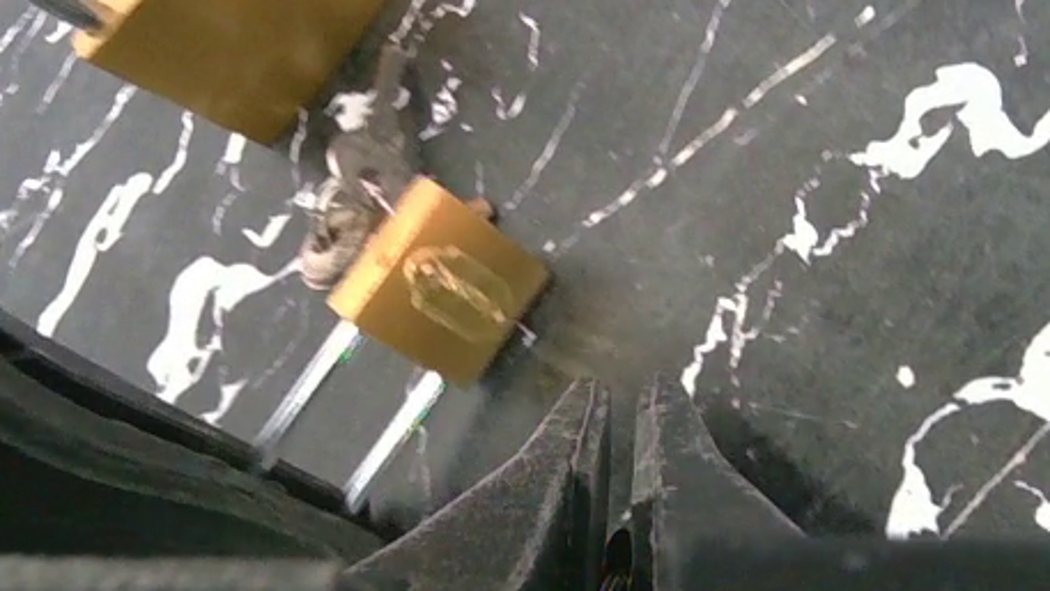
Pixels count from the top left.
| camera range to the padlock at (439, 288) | 160 mm |
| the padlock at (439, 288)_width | 29 mm |
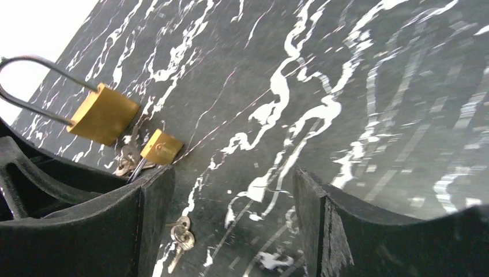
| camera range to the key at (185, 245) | 193 mm |
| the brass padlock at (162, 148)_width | 28 mm |
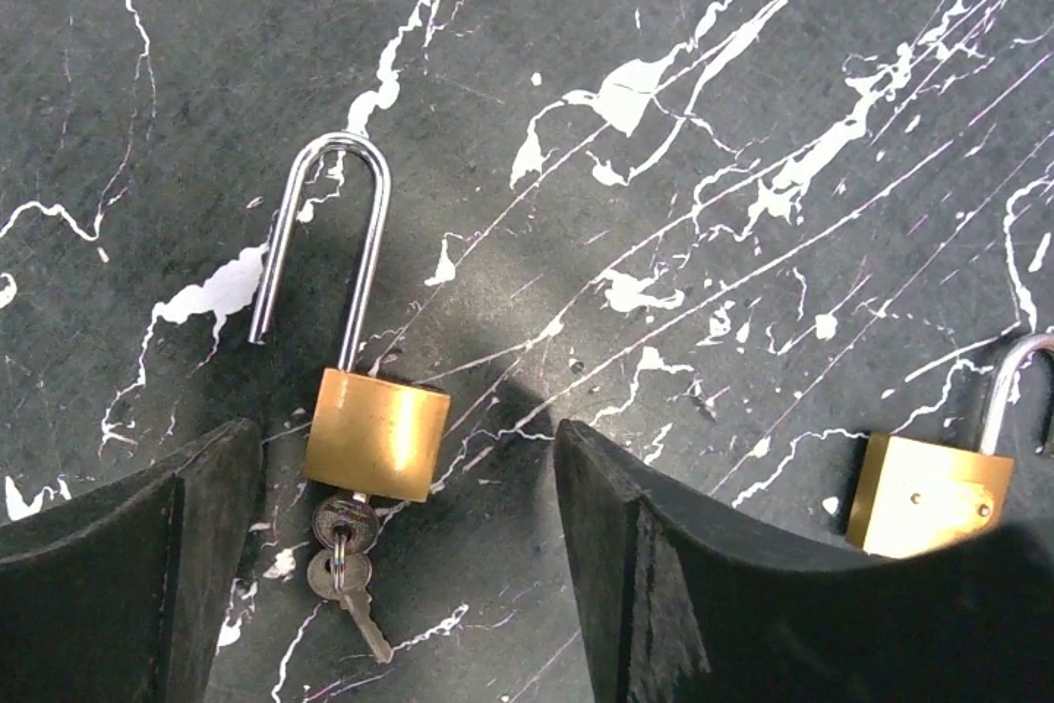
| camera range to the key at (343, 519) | 149 mm |
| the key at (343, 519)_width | 16 mm |
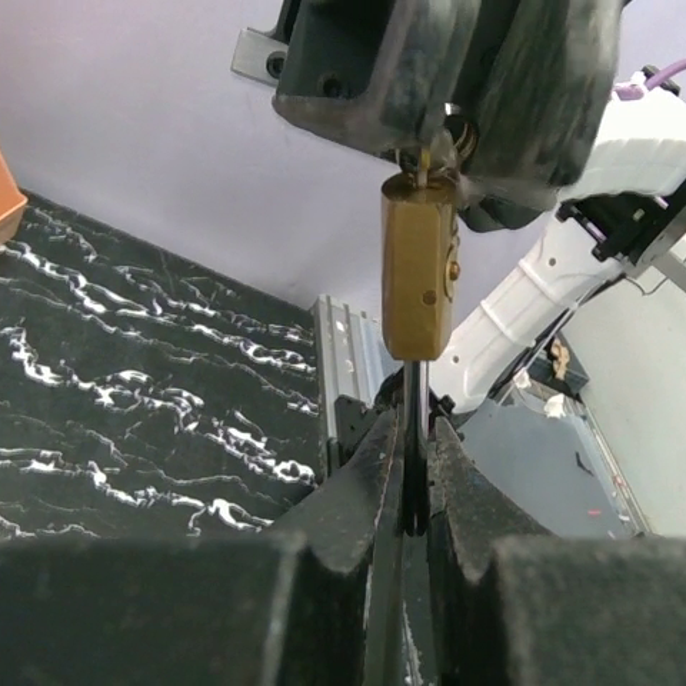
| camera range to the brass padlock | 112 mm |
